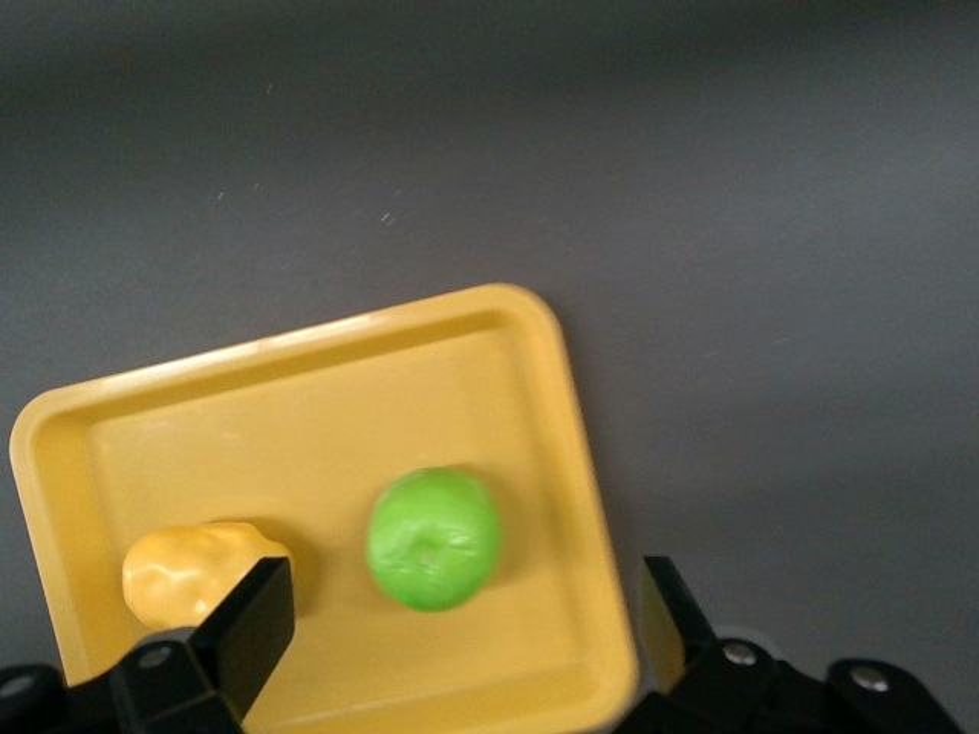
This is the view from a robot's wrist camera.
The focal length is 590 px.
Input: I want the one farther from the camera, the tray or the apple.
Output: tray
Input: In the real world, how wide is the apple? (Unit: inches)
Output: 2.6
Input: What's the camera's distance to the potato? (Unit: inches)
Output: 12.1
